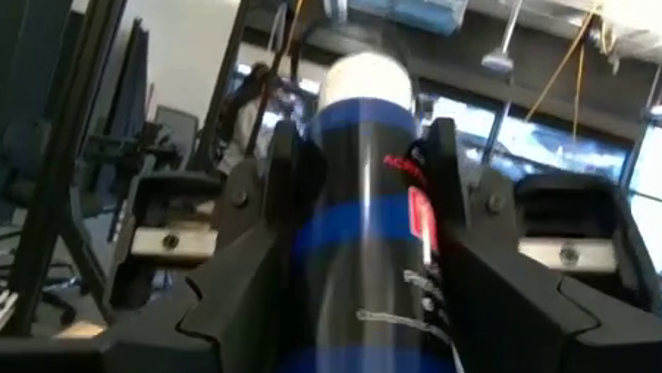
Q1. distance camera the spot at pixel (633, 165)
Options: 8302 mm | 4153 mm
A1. 4153 mm

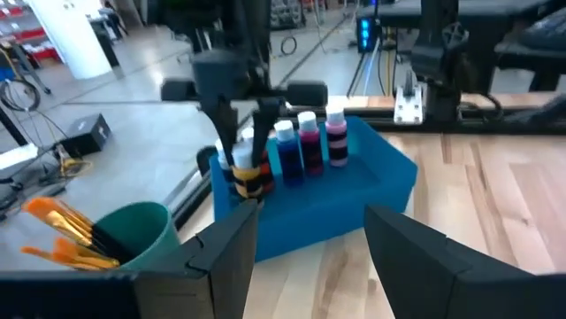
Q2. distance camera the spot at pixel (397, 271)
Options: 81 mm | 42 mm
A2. 81 mm

